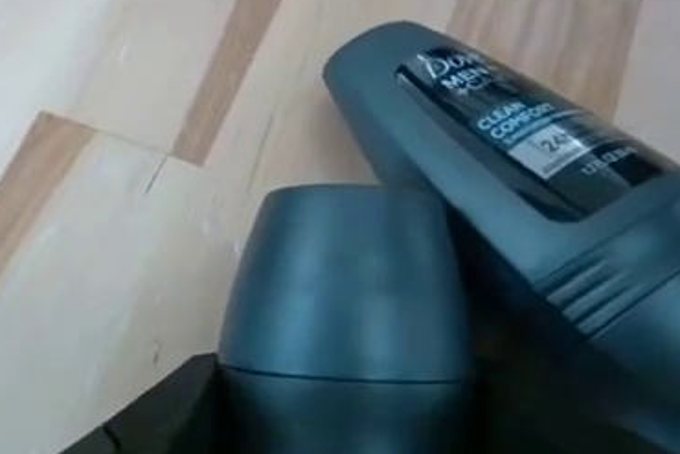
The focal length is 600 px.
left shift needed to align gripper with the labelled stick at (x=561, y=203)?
No

